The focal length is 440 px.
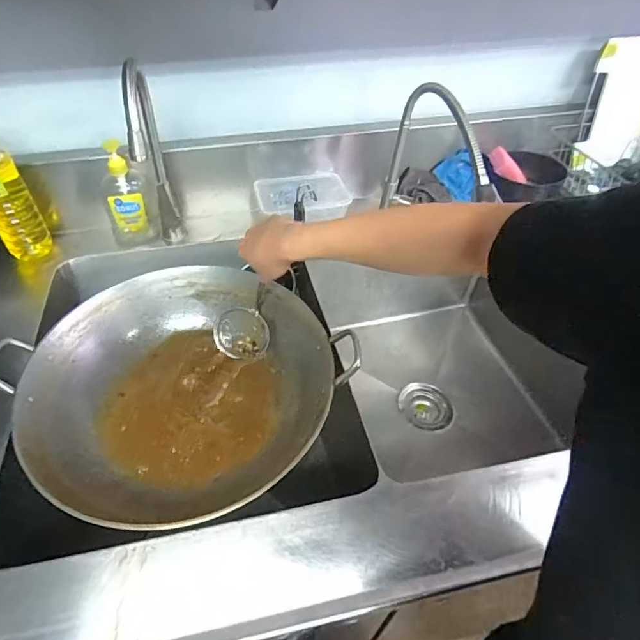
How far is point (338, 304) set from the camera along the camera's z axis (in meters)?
1.071

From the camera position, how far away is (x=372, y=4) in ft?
2.722

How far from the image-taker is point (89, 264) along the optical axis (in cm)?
78.2

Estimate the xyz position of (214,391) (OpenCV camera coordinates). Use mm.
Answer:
(-169, 114, 708)

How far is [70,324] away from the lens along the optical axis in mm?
683

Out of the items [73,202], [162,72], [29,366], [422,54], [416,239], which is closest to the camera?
[416,239]

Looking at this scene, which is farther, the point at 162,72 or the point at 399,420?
the point at 399,420

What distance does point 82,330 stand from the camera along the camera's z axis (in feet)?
2.275

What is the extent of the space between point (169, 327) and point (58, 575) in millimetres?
398

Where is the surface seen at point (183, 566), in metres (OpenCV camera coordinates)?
(-0.142, 0.254, 0.469)

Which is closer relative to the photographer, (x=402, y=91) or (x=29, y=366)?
(x=29, y=366)

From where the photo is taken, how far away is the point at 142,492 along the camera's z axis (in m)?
0.583

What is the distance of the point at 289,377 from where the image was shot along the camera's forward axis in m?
0.724

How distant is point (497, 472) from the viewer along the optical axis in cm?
55.9

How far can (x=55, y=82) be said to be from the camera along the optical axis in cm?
71.3

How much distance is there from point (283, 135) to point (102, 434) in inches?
23.55

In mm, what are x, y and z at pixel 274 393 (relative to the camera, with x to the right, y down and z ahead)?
(-73, 114, 707)

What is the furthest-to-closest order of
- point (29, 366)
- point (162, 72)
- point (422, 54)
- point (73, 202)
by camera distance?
point (73, 202), point (422, 54), point (162, 72), point (29, 366)

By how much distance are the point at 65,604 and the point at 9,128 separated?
764 millimetres

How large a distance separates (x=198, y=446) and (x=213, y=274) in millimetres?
301

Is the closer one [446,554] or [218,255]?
[446,554]

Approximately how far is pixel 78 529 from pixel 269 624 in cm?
22.4

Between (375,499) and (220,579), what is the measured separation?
18.5 cm
